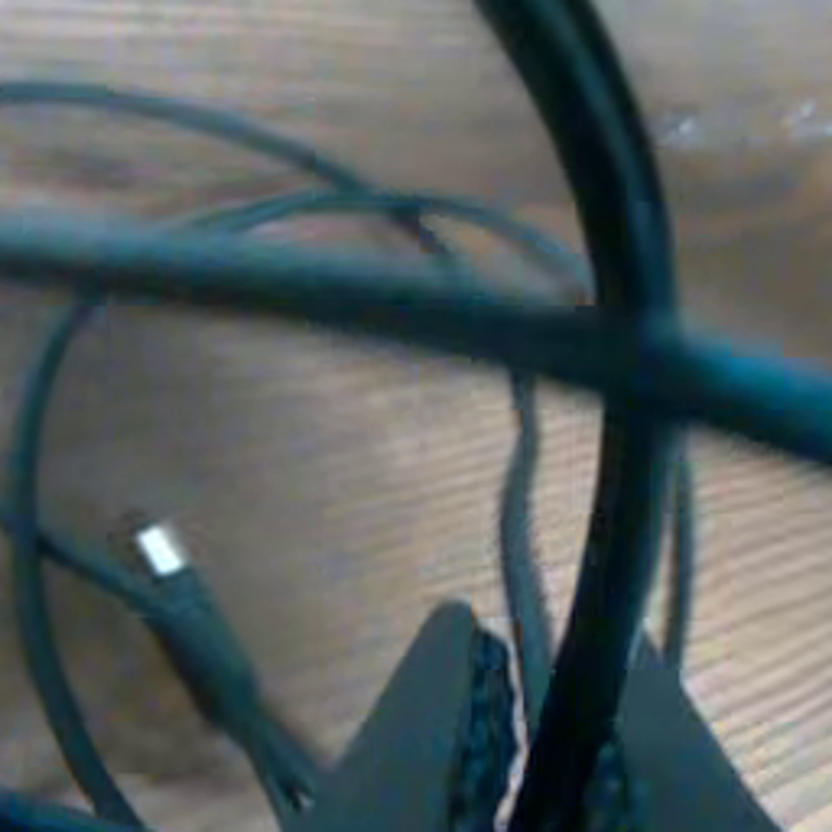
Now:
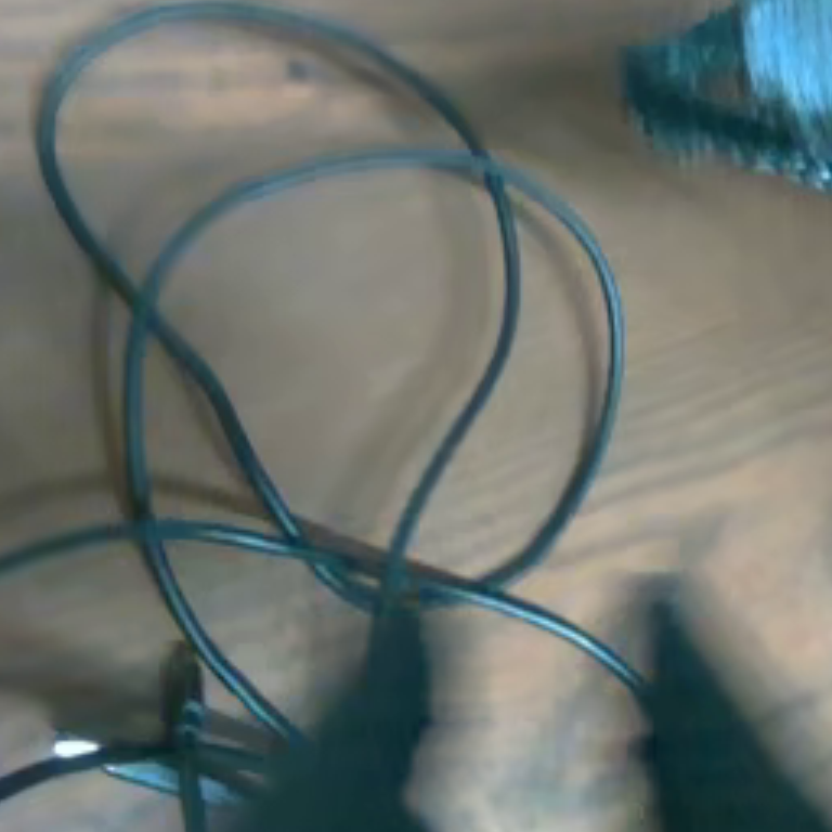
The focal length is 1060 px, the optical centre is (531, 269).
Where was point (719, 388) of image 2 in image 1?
[818, 762]
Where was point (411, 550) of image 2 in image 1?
out of view
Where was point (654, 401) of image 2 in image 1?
hidden
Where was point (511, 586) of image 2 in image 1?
out of view
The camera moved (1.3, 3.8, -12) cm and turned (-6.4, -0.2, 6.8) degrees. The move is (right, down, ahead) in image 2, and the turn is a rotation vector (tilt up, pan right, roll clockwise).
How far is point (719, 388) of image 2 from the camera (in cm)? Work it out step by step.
In image 1: (818, 762)
Lens distortion: small
Without the rotation = (818, 762) rotated by (6.4, 0.2, -6.8) degrees = (857, 590)
Parallax in y = 590 − 388 = 202 px
Pixels from centre = 590 − 269 = 321 px
Depth = (focal length × move down − pixels from centre × move ahead) / parallax = (1060 × 3.8 − 321 × (-12)) / 202 = (4028 − (-3852)) / 202 = 7880 / 202 = 39.0 cm
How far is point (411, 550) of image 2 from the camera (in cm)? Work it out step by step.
In image 1: out of view, so can't triangulate
Depth by eye ≈ 31.1 cm
